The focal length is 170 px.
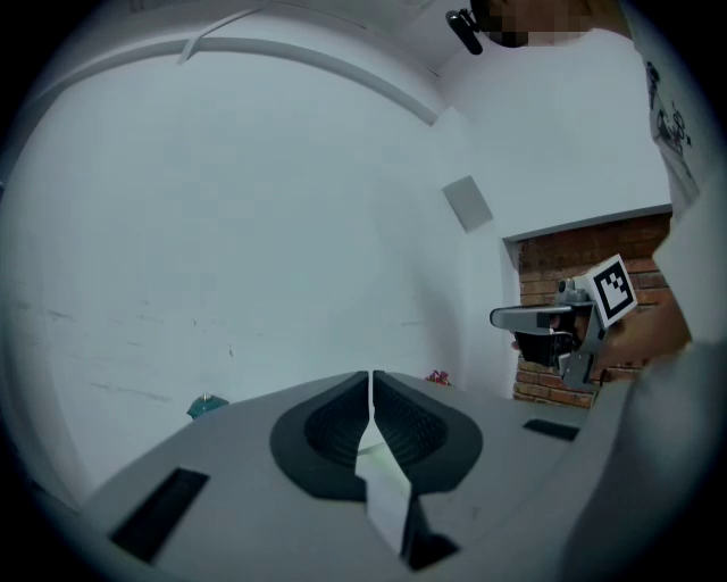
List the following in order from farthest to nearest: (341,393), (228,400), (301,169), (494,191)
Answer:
(494,191) → (301,169) → (228,400) → (341,393)

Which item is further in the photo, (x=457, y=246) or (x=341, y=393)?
(x=457, y=246)

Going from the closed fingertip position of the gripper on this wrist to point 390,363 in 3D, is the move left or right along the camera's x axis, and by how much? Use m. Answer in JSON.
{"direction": "right", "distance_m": 0.061}

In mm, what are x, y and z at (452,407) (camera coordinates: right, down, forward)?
(38, 52, 62)

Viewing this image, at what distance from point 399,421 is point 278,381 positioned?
35.2 cm

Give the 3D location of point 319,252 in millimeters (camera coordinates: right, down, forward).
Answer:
(-113, -87, 401)

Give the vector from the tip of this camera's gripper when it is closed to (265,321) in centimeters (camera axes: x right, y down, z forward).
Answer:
(-22.2, 1.5, 21.9)

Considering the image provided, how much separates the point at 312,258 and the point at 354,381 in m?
0.346

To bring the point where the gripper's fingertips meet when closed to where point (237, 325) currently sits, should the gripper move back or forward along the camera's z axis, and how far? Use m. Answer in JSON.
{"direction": "forward", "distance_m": 0.190}

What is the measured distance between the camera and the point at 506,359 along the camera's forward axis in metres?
0.574

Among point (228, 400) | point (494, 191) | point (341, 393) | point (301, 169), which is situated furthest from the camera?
point (494, 191)

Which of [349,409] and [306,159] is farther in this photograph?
[306,159]

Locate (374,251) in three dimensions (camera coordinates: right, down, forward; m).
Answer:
(0.022, -0.105, 0.478)

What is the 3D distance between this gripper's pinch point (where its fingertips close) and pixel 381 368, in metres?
0.389

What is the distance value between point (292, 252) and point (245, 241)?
0.348ft

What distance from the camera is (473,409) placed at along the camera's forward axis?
0.191 feet

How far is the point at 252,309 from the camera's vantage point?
0.319m

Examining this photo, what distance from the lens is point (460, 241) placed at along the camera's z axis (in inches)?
28.09

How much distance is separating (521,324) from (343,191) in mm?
495

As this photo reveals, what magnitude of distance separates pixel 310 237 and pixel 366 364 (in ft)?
1.167

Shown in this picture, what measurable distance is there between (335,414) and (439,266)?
0.634 m

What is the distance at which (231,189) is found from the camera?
302 millimetres

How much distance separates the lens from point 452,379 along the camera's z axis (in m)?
0.619

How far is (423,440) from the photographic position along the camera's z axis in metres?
0.062

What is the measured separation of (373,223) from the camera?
485mm

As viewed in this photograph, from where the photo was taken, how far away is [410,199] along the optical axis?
0.575 meters

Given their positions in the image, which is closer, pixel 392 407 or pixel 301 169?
pixel 392 407
